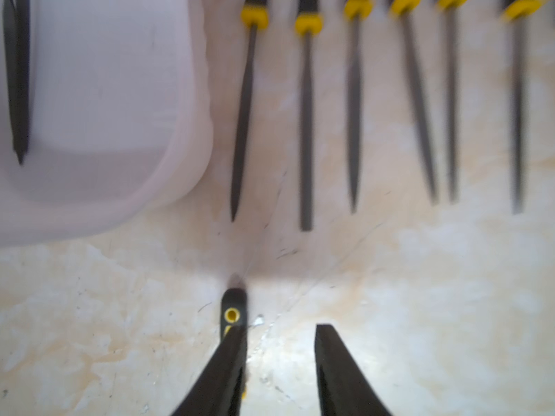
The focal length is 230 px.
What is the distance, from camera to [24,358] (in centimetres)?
15.2

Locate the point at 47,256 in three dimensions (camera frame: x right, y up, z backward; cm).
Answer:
(-14.7, -2.9, -15.1)

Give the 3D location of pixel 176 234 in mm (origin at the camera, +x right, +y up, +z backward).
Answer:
(-64, -16, -150)

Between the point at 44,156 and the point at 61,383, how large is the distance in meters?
0.14

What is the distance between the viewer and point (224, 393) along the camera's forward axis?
0.07 meters

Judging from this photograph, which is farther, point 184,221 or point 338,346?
point 184,221

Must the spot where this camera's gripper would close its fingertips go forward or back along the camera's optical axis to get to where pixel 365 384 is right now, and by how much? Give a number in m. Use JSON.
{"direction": "back", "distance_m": 0.031}

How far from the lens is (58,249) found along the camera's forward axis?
15.1 centimetres

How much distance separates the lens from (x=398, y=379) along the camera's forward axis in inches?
5.85

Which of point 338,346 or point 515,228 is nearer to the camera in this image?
point 338,346

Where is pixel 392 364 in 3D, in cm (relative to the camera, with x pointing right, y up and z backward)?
(7.3, -9.3, -14.9)

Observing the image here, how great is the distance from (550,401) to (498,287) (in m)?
0.08

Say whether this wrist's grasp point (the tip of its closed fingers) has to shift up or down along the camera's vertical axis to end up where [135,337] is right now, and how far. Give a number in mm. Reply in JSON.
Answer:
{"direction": "down", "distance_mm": 28}

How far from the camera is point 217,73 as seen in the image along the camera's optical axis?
14.9 cm

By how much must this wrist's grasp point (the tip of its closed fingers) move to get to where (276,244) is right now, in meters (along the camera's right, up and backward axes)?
(-0.001, 0.028, -0.053)

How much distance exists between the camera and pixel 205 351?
5.90 inches

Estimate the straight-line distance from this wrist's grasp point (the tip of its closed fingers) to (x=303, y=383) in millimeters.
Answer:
78

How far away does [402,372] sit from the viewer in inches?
5.85

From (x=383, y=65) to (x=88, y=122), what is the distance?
190 millimetres

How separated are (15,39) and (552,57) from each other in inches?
13.37

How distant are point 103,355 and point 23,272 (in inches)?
2.83

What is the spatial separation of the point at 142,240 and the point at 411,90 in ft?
0.63

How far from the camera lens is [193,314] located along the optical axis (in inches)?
5.91

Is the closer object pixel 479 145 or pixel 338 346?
pixel 338 346

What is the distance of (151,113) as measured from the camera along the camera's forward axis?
0.487 feet
